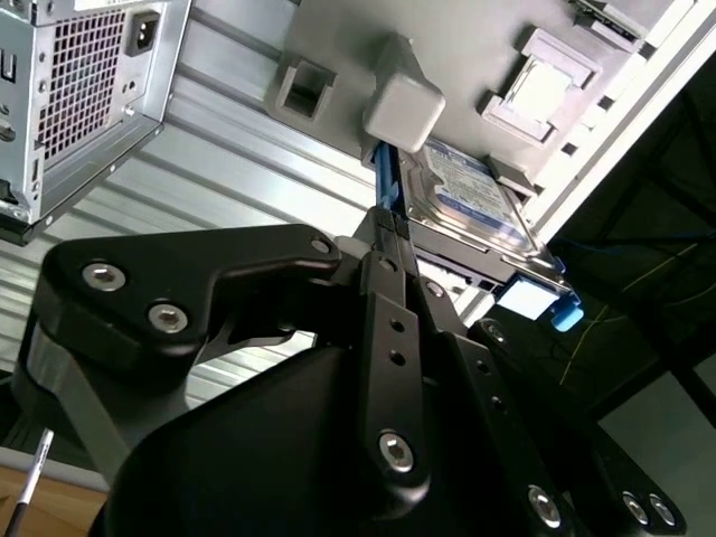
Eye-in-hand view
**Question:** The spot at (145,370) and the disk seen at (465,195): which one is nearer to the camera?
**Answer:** The spot at (145,370).

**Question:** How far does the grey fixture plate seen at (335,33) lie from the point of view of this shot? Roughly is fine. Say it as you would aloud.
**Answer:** Three hundred millimetres.

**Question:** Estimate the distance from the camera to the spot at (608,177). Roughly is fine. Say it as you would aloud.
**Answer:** One thousand two hundred one millimetres.

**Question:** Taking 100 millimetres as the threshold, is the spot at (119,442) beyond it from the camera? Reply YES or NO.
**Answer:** NO.

